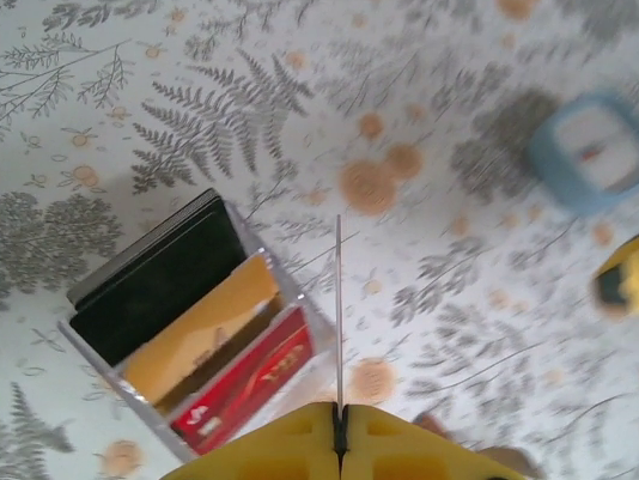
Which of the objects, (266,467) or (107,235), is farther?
(107,235)

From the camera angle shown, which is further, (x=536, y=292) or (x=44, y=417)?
(x=536, y=292)

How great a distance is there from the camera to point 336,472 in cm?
6.4

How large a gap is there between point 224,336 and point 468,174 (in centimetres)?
24.4

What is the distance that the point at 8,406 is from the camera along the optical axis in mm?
249

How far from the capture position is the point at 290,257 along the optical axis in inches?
12.55

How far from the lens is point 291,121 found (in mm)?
360

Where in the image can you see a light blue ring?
(596, 150)

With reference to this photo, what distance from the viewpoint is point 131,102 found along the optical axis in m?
0.334

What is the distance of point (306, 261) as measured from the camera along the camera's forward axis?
0.321 m

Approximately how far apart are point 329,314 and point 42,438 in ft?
0.583

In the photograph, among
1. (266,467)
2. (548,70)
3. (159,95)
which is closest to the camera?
(266,467)

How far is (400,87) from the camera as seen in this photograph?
15.70 inches

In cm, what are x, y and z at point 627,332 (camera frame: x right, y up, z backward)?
(24.8, -7.4, -36.3)

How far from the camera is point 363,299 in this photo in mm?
321

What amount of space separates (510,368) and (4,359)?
0.321m

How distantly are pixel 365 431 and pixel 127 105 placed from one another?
31.8 centimetres

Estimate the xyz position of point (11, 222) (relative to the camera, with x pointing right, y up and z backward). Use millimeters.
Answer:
(-187, 11, -285)
